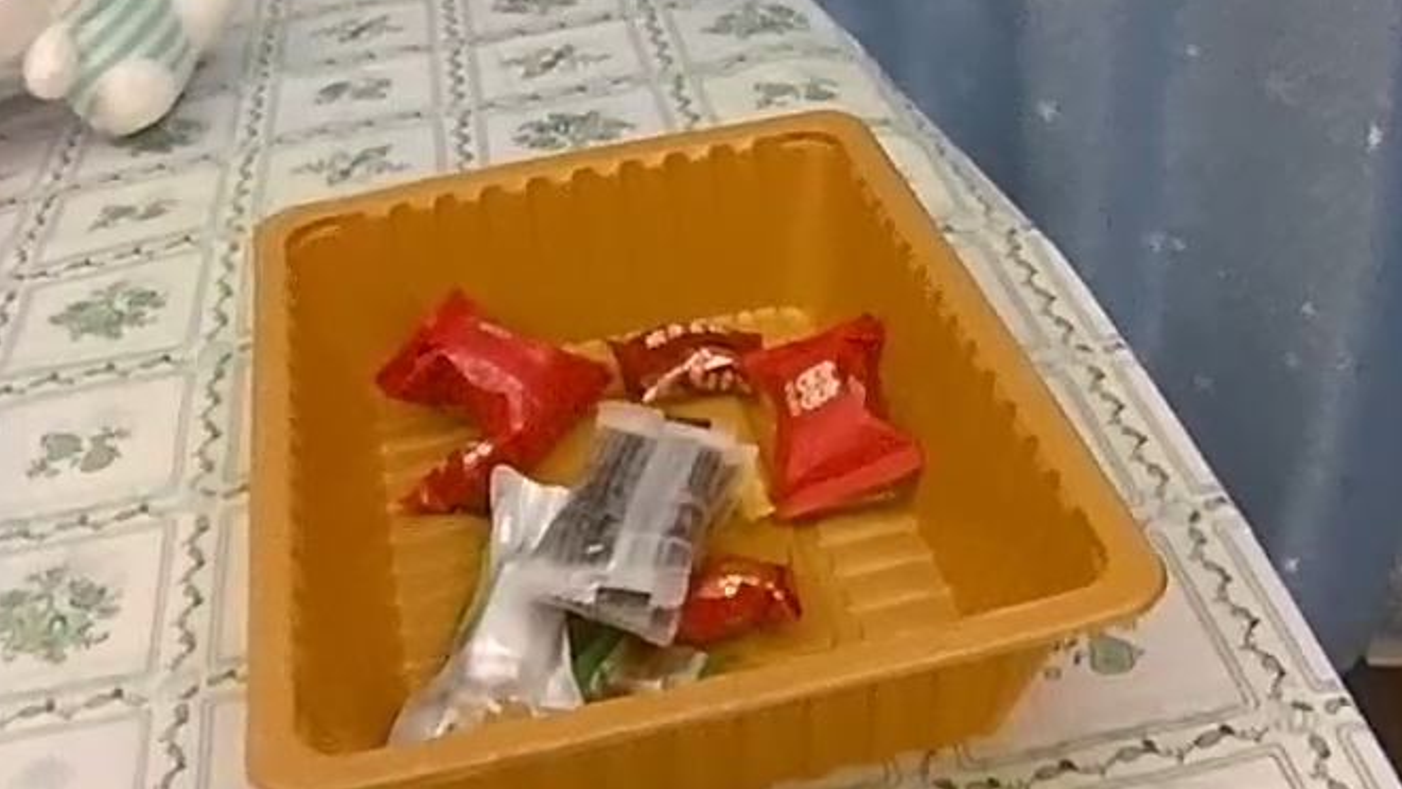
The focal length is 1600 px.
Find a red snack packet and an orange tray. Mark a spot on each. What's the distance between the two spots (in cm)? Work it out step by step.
Red snack packet: pixel (830, 454), depth ≈ 47.2 cm
Orange tray: pixel (913, 645), depth ≈ 35.0 cm
Difference across the image ≈ 5.3 cm
Depth difference = 47.2 - 35.0 = 12.2 cm
Total distance = sqrt(difference across the image^2 + depth difference^2) = sqrt(5.3^2 + 12.2^2) = 13.3 cm
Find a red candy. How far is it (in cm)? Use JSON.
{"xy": [476, 367], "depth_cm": 51.2}
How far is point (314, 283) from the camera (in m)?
0.53
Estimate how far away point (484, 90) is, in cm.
72.8
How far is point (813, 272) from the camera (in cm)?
55.5
